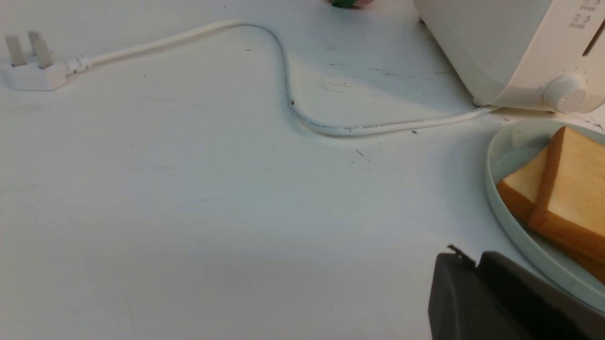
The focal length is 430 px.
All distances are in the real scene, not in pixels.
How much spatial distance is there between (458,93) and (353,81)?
0.345ft

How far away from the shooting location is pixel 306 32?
43.4cm

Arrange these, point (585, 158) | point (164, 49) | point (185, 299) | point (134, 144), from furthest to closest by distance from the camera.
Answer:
point (164, 49)
point (585, 158)
point (134, 144)
point (185, 299)

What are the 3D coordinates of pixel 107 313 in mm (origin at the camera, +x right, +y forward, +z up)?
(-92, 199, -64)

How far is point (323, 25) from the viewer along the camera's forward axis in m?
0.454

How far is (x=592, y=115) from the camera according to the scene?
43.4 centimetres

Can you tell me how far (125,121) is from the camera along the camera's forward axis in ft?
0.952

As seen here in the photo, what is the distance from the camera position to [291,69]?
37.7 centimetres

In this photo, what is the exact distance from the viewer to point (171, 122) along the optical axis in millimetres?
299

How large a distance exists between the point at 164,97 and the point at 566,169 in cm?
29.2

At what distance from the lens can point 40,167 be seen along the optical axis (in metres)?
0.248

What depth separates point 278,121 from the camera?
0.324 meters

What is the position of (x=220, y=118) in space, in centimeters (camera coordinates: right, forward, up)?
(-6.2, 31.2, 4.2)

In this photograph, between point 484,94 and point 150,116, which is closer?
point 150,116

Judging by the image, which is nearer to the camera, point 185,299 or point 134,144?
point 185,299

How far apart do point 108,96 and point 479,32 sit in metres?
0.312

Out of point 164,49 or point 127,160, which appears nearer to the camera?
point 127,160

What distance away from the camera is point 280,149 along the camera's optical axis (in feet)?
0.991

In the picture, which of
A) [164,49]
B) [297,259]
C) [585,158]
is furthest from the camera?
[164,49]

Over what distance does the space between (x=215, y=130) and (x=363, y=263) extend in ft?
0.457

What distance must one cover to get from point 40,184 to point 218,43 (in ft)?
0.664

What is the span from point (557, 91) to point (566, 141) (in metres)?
0.048

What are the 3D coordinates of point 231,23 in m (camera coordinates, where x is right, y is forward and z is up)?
(-0.071, 0.413, 0.146)
